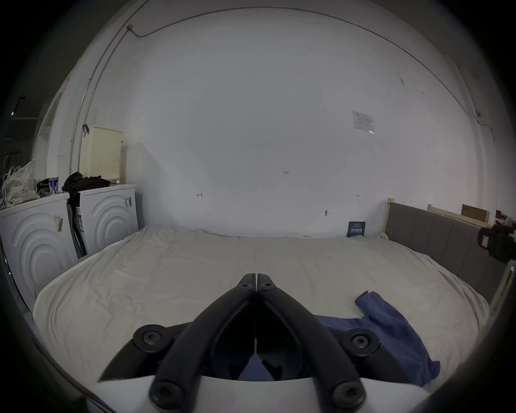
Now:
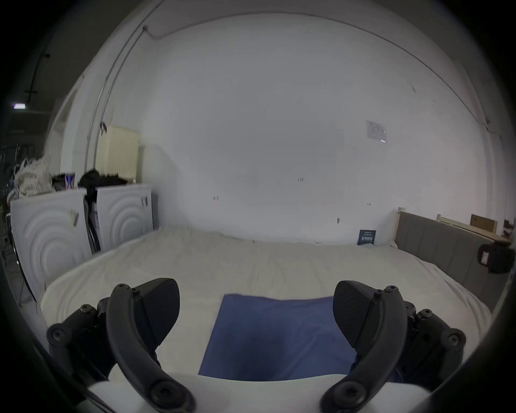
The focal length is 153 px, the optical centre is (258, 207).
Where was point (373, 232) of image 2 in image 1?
[363, 224]
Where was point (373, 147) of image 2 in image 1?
[361, 138]
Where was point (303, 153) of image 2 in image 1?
[288, 145]
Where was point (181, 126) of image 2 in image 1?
[163, 123]
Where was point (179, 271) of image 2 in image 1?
[162, 272]
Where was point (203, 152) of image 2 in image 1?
[185, 148]
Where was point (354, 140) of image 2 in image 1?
[340, 131]
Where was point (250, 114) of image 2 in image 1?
[232, 107]
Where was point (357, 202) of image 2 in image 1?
[345, 193]
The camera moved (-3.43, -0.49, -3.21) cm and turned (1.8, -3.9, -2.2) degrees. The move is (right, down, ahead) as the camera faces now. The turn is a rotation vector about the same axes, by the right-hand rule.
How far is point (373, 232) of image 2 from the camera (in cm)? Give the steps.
Match in image 1: (363, 224)
Lens distortion: too large to triangulate
Depth by eye ~ 107.3 cm
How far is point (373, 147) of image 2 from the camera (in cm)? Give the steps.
Match in image 1: (361, 138)
Lens distortion: too large to triangulate
Depth by eye ~ 98.2 cm
